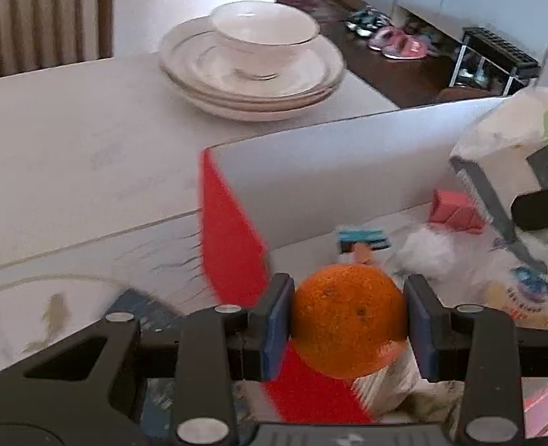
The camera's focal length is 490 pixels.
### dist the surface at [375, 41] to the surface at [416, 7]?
about 0.303 m

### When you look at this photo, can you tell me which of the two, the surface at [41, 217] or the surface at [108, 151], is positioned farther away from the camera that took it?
the surface at [108, 151]

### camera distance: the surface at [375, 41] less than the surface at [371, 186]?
no

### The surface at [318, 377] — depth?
about 0.212 m

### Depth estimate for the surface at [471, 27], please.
about 1.967 m

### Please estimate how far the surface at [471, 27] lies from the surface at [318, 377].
about 2.169 m

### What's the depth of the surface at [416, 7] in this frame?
about 2.388 m

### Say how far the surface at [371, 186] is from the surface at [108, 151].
about 0.247 m

